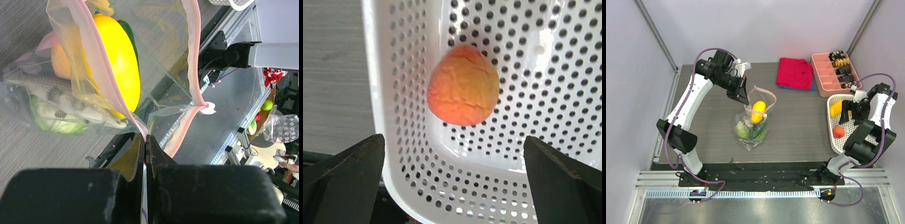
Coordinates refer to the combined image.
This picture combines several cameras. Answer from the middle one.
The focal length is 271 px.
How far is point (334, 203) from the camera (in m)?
0.090
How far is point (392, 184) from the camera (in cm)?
24.7
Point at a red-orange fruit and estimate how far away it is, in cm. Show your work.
Location: (463, 86)
Endpoints: (445, 122), (483, 54)
Apparent size = √((483 − 445)² + (122 − 54)²) = 78 px
Real size ≈ 6.5 cm
Depth = focal length × real size ÷ apparent size = 271 × 6.5 ÷ 78 = 22.6 cm
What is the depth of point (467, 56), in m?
0.219
